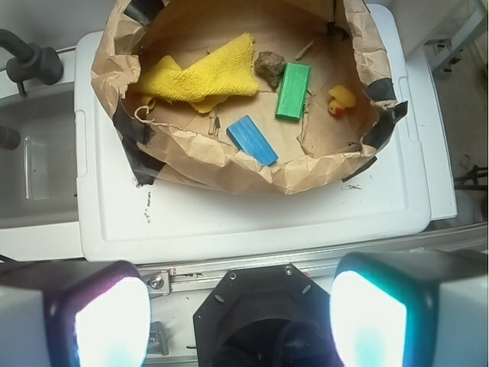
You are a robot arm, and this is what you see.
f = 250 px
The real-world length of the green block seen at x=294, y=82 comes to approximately 61 mm.
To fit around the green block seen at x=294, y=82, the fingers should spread 29 mm.
